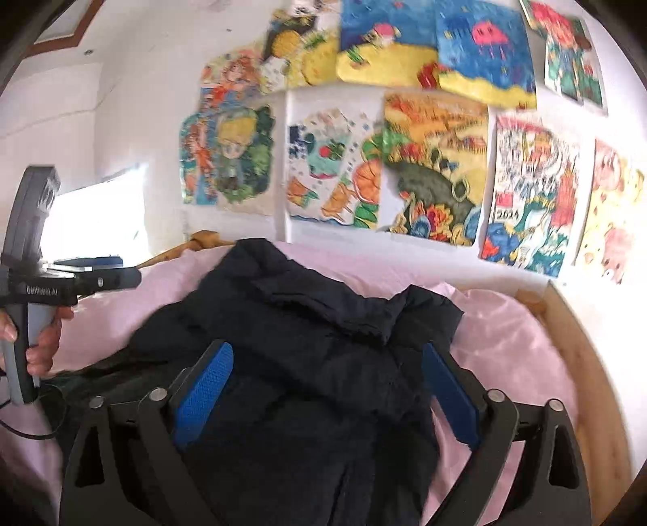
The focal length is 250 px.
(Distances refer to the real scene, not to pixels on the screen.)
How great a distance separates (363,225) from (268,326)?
1.294ft

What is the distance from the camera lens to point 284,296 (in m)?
0.396

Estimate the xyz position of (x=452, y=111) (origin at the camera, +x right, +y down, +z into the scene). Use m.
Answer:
(0.286, -0.365, 0.423)

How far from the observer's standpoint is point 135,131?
913 mm

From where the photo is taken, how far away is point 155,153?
901 mm

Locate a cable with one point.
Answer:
(24, 435)

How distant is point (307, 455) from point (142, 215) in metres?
1.536

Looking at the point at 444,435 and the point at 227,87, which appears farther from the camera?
the point at 227,87

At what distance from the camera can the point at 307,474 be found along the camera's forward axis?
17.3cm

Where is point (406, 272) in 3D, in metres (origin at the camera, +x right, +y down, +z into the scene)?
(0.182, 0.000, 0.544)

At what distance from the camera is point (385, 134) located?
1.695 feet

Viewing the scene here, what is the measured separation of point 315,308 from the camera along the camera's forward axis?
0.370 m

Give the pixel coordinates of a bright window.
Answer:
[101,211]

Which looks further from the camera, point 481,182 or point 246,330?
point 481,182

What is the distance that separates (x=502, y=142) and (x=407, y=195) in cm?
27.9

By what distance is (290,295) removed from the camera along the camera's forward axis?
0.394 m

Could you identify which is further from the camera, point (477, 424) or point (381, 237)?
point (381, 237)

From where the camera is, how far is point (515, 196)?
440 mm

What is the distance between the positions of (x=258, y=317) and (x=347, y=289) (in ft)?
0.488
